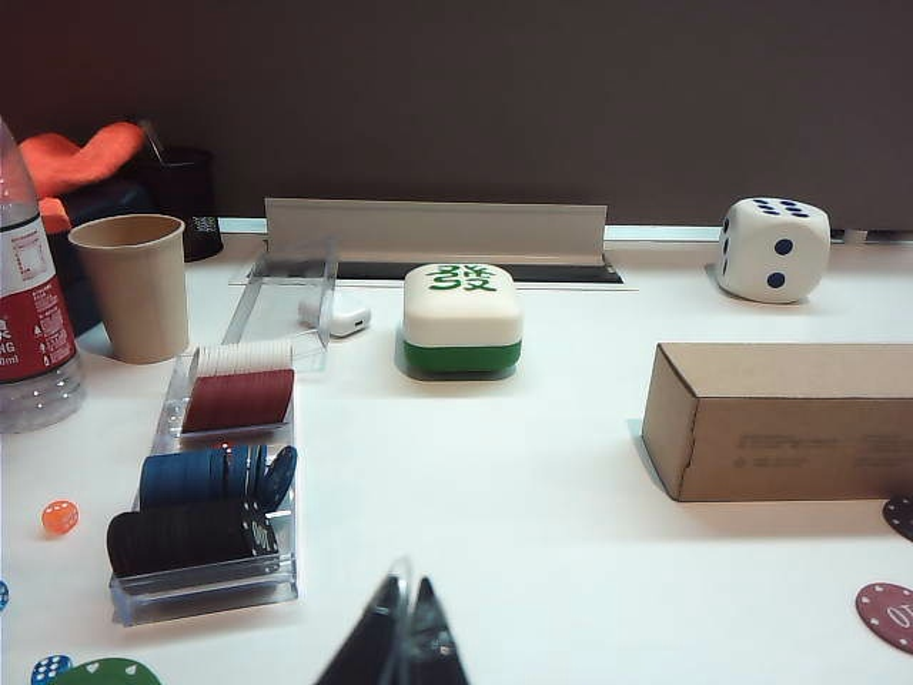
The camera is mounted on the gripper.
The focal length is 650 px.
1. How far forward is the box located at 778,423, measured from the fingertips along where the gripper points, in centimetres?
Around 21.5 cm forward.
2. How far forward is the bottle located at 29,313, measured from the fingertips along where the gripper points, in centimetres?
Around 27.0 cm forward.
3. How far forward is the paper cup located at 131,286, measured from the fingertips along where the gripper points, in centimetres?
Around 34.6 cm forward.
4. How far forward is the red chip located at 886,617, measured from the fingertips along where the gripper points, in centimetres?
Around 13.3 cm forward.
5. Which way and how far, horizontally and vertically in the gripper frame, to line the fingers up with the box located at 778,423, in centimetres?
In the tool frame, pointing the fingers straight at the box located at 778,423 calls for a shift of 16.9 cm to the right and 12.2 cm down.
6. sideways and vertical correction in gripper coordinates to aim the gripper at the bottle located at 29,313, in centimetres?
In the gripper frame, pointing the fingers straight at the bottle located at 29,313 calls for a shift of 24.7 cm to the left and 8.7 cm down.
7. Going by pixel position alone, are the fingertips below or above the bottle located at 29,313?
In the 2D image, the fingertips are below the bottle located at 29,313.
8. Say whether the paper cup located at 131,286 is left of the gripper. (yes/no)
Yes
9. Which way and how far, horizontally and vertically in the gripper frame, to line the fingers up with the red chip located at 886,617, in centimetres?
The sideways and vertical offset from the gripper's axis to the red chip located at 886,617 is 19.7 cm to the right and 17.0 cm down.
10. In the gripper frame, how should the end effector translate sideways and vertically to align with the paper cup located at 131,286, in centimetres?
Move 22.6 cm to the left and 10.3 cm down.
